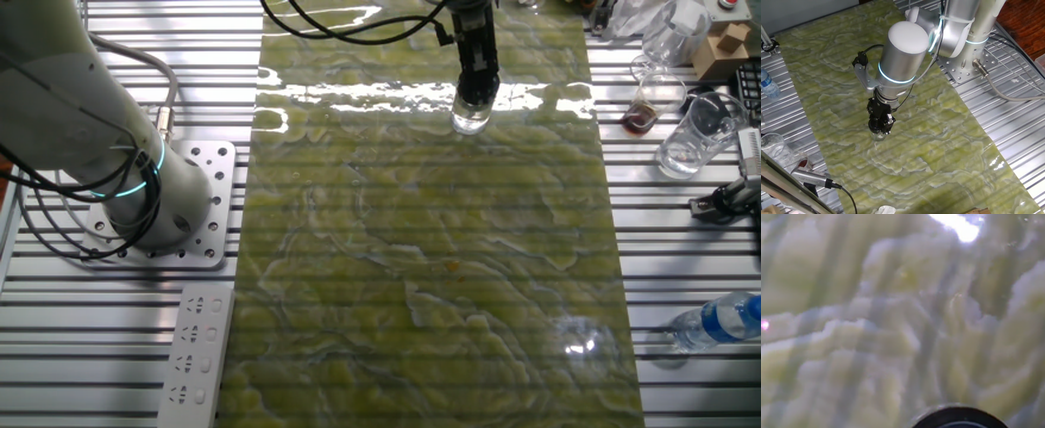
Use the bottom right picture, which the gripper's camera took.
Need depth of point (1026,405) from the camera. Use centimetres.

roughly 35.8 cm

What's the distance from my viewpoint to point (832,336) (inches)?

roughly 14.3 in

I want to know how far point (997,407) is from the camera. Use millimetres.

roughly 357 mm

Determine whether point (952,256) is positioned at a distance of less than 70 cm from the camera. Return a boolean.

true

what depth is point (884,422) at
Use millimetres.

roughly 356 mm

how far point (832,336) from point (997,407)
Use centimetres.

roughly 12.3 cm

